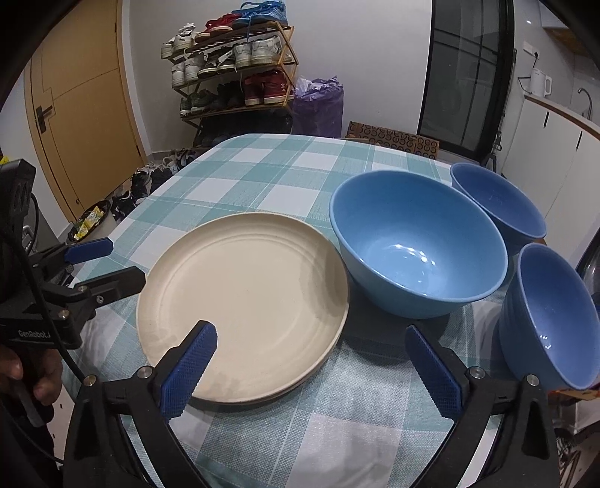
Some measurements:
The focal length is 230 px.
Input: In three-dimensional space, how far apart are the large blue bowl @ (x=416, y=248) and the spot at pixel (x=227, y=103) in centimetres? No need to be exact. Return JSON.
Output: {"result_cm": 114}
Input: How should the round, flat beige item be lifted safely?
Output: Grip its rim firmly and keep it level
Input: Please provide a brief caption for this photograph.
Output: Robot gripper approaching tableware at home
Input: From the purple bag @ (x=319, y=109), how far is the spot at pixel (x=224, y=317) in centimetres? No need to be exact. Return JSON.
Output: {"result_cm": 90}
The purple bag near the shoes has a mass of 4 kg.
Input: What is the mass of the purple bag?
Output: 4 kg
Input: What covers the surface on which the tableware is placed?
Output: A checkered tablecloth
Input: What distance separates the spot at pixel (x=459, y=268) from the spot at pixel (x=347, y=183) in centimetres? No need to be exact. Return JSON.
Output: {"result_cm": 15}
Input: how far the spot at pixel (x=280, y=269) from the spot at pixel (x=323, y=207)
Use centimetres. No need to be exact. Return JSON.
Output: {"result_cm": 13}
